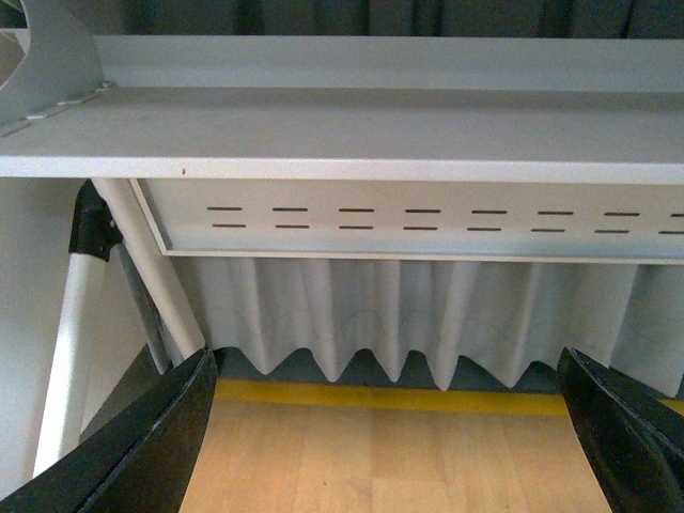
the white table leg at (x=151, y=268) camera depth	55 cm.
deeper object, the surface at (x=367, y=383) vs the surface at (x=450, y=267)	The surface at (x=367, y=383).
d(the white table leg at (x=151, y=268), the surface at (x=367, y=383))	45 cm.
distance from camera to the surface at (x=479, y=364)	83 cm.
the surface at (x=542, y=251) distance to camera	64 cm.
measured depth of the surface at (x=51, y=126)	39 cm.
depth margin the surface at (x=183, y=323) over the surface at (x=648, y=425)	55 cm.
